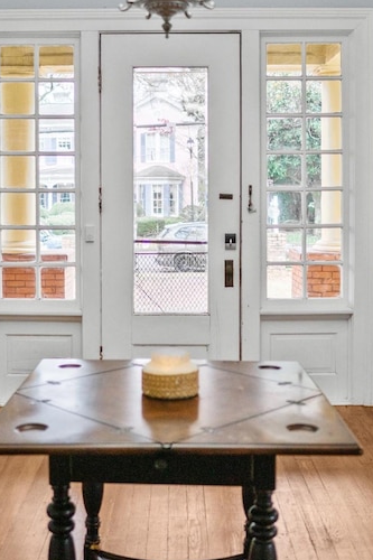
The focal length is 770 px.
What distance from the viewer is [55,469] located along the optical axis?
1987 millimetres

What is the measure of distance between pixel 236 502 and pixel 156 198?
1.98 meters

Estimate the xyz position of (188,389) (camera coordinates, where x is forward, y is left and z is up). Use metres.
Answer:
(2.23, -0.01, -0.31)

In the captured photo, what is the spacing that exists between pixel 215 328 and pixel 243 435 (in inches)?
108

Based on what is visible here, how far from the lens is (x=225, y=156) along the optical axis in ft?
15.1

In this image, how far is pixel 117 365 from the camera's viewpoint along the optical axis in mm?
2664

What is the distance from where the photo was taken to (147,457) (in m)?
1.93

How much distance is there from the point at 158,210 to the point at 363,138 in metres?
1.29

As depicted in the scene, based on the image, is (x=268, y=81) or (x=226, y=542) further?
(x=268, y=81)

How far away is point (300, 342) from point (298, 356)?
95mm

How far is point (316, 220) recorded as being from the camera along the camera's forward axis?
4.73 m

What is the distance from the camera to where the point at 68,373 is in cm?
253

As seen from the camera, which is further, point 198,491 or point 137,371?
point 198,491

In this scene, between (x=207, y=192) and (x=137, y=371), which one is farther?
(x=207, y=192)

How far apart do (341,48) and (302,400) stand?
3.05 meters

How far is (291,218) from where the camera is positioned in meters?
4.71

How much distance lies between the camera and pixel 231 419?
6.72 ft

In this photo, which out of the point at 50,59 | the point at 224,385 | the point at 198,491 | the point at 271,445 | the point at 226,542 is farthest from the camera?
the point at 50,59

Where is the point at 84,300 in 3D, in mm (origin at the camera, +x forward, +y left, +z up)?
(4639, 619, -124)

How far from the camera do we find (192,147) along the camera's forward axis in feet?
15.1

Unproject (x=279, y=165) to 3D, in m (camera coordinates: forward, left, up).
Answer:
(4.67, -0.57, 0.70)

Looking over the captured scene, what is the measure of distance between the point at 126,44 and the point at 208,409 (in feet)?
9.78

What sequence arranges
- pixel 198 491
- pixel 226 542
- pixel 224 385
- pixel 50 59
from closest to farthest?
pixel 224 385 → pixel 226 542 → pixel 198 491 → pixel 50 59
